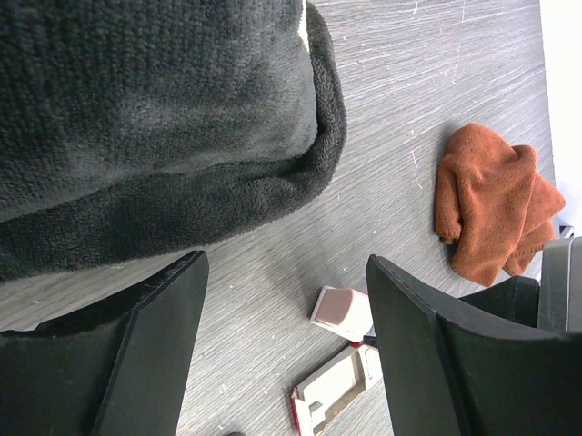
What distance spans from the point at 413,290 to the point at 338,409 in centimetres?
20.9

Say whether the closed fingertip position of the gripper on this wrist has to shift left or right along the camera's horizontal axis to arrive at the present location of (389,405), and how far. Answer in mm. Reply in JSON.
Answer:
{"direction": "right", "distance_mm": 34}

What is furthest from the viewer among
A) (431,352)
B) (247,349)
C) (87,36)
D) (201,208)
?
(247,349)

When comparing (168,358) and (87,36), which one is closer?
(87,36)

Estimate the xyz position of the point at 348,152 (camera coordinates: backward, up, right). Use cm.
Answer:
(-27.5, 5.2, 4.4)

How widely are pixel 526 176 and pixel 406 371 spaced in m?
0.315

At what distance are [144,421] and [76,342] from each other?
4.1cm

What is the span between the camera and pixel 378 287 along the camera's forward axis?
128 mm

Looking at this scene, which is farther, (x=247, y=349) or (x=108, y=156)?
(x=247, y=349)

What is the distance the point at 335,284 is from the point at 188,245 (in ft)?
0.486

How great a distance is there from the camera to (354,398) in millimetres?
276

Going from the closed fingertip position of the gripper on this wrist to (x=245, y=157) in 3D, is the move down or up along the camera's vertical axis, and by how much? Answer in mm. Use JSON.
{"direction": "up", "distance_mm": 42}

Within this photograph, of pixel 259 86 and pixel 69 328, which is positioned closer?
pixel 69 328

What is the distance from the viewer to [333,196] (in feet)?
0.872

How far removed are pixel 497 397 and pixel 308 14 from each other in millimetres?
160

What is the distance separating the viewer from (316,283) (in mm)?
259

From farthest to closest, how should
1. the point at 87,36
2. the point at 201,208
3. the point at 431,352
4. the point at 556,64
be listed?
the point at 556,64 > the point at 201,208 > the point at 431,352 > the point at 87,36

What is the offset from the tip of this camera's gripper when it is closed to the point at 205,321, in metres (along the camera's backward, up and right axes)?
(-0.056, -0.042, -0.047)

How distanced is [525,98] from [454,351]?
1.788ft

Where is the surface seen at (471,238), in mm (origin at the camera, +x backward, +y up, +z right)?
(-346, -19, 176)

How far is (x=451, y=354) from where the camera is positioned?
72 millimetres

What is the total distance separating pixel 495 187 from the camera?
34.0cm

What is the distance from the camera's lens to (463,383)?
67mm

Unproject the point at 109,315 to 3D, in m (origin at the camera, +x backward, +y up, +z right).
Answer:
(-0.080, -0.022, -0.041)

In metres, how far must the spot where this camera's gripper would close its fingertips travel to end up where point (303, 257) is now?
0.102

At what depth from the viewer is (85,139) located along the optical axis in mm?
75

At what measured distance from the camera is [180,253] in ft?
0.638
